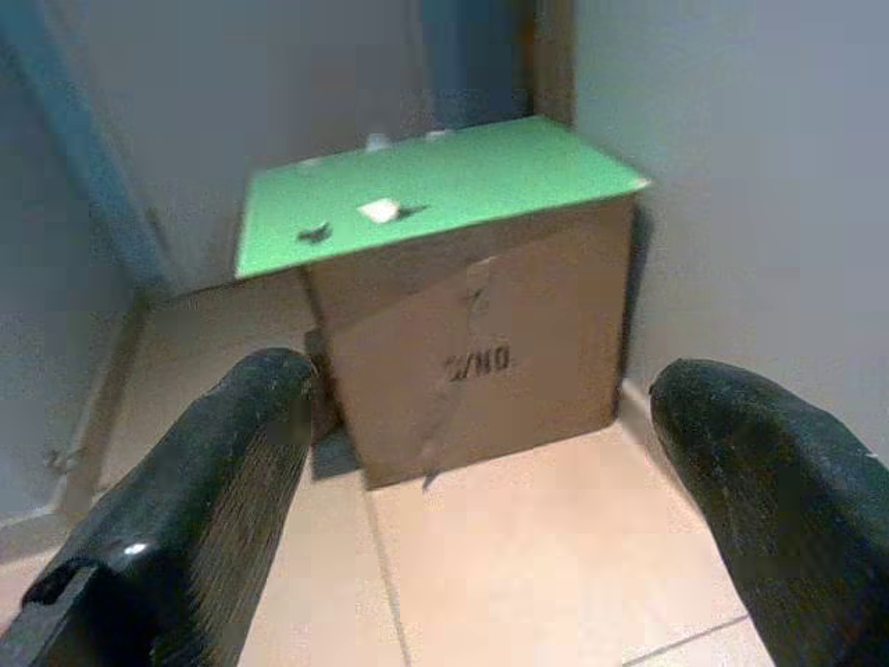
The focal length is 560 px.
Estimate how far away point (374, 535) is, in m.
0.940
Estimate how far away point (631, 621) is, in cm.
79.0
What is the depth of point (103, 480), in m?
1.113
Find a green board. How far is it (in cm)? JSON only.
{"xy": [504, 170], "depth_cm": 90.1}
